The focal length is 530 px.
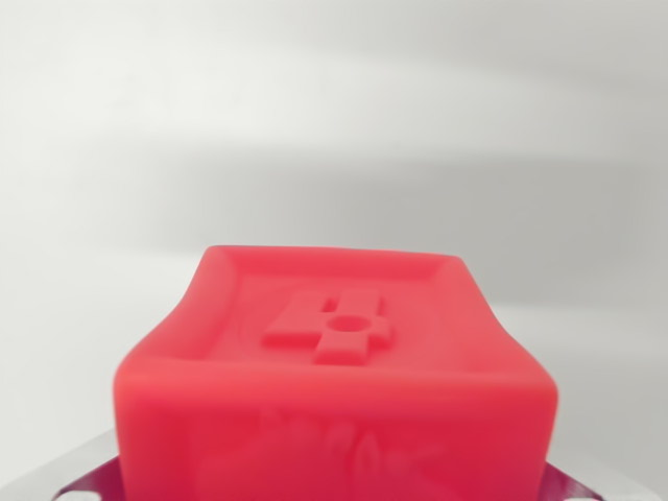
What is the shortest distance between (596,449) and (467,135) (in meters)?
0.149

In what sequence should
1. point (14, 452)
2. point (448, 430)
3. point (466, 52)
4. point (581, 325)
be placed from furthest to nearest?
point (14, 452), point (581, 325), point (466, 52), point (448, 430)

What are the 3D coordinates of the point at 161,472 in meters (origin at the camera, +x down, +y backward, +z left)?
(0.030, -0.073, 0.025)

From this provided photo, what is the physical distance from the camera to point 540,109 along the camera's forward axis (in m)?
0.191

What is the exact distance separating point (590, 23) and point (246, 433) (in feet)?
0.593

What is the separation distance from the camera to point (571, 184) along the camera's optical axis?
0.652 ft

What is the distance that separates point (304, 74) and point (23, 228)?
12.3 centimetres

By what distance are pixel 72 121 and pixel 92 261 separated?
0.053 meters

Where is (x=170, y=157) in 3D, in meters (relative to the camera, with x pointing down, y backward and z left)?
(-0.035, -0.198, 0.064)

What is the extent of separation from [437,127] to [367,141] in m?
0.026

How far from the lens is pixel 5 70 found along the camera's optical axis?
7.46 inches

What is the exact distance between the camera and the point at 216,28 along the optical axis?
0.185 metres

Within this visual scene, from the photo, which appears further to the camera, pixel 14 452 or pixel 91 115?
pixel 14 452

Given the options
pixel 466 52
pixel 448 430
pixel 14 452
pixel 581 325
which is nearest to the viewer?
pixel 448 430

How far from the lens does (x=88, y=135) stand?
7.70 inches

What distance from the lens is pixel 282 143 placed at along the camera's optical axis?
0.642 feet

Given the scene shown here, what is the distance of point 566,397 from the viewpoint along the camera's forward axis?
0.224 meters

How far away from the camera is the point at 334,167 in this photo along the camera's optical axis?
0.198 m

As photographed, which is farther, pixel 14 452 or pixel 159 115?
pixel 14 452

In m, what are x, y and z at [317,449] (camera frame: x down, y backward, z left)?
(0.026, -0.071, 0.003)

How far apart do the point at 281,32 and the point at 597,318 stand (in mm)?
164

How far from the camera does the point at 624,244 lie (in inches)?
8.08

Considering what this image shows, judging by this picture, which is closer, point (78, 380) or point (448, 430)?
point (448, 430)
